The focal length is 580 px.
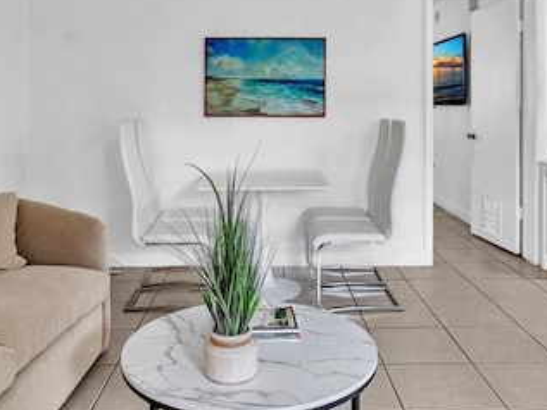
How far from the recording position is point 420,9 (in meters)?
4.32

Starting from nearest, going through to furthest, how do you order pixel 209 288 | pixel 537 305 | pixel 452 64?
1. pixel 209 288
2. pixel 537 305
3. pixel 452 64

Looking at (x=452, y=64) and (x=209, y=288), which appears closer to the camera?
(x=209, y=288)

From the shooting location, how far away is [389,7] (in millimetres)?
4314

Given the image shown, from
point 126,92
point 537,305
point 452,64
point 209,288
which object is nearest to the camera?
point 209,288

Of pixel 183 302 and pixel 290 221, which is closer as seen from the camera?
pixel 183 302

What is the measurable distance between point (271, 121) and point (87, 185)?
151cm

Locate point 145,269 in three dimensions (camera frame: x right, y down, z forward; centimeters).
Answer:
(-97, 48, 451)

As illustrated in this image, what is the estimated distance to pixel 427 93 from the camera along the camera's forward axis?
173 inches

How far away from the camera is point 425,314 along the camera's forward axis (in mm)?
3553

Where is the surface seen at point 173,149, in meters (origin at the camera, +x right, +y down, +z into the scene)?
(-0.77, -0.44, 4.42)

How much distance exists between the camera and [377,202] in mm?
4039

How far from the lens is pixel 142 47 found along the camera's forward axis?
4.34 metres

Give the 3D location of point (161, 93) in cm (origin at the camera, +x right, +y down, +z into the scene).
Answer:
(-86, -86, 438)

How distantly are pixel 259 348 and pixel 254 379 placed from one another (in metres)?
0.22

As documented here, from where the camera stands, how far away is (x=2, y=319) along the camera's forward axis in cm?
214

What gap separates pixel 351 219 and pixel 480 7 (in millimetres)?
2696

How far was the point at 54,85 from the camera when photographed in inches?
173

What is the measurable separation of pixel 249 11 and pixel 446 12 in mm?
3461

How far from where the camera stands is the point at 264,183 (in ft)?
12.8

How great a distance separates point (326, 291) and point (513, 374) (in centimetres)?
141

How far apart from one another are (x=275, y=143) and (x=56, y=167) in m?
1.71

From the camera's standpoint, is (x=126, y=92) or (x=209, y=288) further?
(x=126, y=92)
